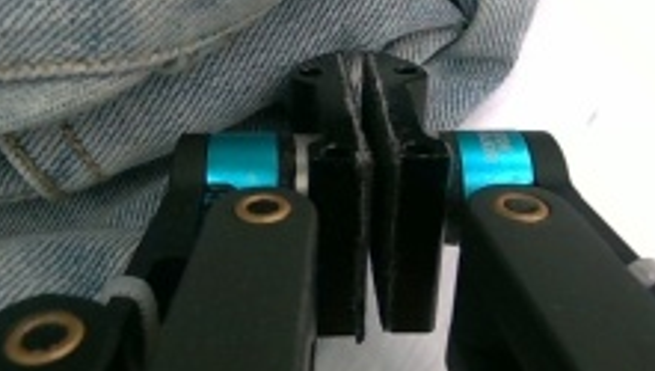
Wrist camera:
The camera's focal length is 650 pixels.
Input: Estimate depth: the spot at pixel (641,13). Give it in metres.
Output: 0.135 metres
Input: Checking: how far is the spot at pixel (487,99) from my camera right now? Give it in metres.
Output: 0.118 metres
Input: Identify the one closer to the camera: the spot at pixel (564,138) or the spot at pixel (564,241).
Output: the spot at pixel (564,241)
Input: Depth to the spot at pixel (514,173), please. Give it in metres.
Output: 0.089 metres
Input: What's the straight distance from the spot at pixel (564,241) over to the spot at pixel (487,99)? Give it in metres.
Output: 0.052 metres
